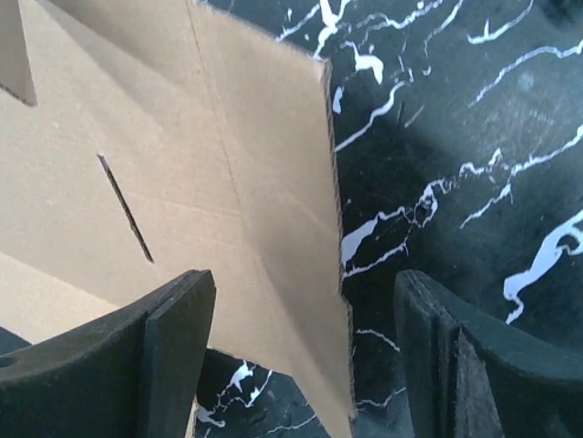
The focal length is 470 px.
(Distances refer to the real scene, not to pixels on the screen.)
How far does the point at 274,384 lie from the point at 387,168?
0.412ft

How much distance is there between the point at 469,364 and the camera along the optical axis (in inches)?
3.08

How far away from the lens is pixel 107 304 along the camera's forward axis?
0.977ft

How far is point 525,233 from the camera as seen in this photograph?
0.571ft

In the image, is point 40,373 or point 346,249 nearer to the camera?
point 40,373

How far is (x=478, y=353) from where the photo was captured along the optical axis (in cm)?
7.6

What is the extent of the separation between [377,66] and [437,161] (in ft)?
0.160

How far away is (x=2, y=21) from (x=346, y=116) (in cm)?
12.8

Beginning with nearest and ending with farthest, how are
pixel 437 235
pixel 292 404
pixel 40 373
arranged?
pixel 40 373
pixel 437 235
pixel 292 404

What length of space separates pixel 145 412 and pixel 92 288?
22.4cm

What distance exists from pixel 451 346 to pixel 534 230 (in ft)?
0.351

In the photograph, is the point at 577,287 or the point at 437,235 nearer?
the point at 577,287

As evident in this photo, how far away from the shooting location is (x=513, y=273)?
17.7 centimetres

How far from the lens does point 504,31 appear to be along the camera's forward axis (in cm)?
17.2

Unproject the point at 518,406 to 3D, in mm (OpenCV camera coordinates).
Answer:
(30, 25, 59)

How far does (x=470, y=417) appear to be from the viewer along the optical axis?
0.078 m

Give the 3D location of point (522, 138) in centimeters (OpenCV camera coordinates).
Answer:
(8.8, -3.1, 17.2)

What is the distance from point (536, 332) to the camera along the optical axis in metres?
0.175

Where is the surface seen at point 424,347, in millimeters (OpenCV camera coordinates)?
(32, 31, 109)

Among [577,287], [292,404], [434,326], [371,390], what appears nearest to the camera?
[434,326]

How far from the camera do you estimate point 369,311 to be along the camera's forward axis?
0.210 meters

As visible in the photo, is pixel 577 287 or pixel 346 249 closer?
pixel 577 287
